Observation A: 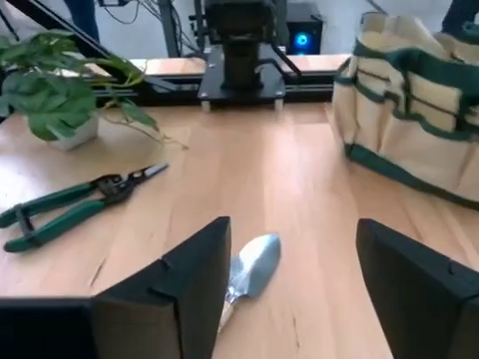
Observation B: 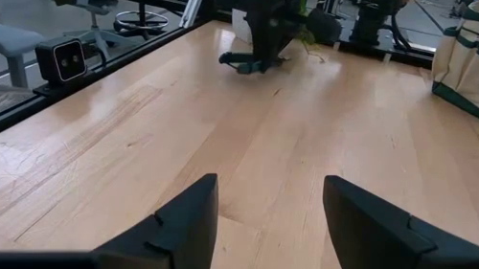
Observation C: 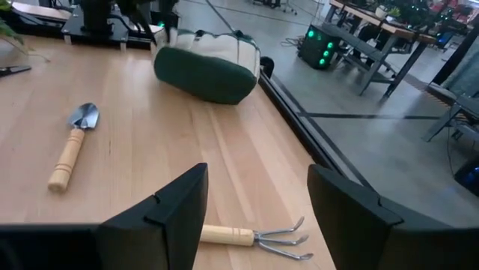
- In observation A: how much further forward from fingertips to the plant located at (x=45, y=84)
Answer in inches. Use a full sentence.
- In the gripper's forward direction, the gap from the tips to the plant located at (x=45, y=84) measures 9.3 inches.
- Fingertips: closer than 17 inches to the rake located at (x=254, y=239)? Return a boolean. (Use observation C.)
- true
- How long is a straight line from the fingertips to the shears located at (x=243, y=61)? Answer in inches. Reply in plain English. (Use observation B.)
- Straight-line range from the fingertips to the shears located at (x=243, y=61): 15.8 inches.
